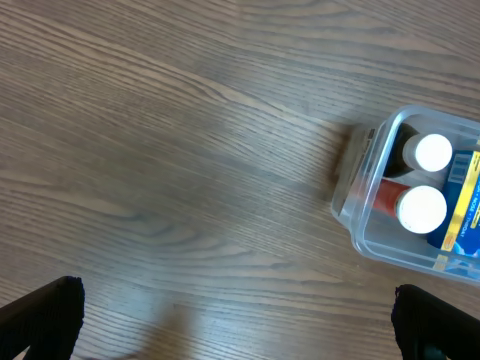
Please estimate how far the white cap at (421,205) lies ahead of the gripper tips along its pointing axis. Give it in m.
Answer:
0.126 m.
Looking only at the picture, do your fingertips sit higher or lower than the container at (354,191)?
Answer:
Lower.
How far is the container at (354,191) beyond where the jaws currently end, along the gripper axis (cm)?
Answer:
18.0 cm.
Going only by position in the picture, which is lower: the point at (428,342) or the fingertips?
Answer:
The point at (428,342).
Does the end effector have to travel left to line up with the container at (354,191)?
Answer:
No.
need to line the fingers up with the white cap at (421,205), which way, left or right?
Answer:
Right.
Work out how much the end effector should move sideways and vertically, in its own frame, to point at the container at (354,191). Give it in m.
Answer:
0.102 m right; 0.061 m down.
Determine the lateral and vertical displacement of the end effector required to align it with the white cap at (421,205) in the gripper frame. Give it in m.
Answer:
0.130 m right; 0.043 m down.
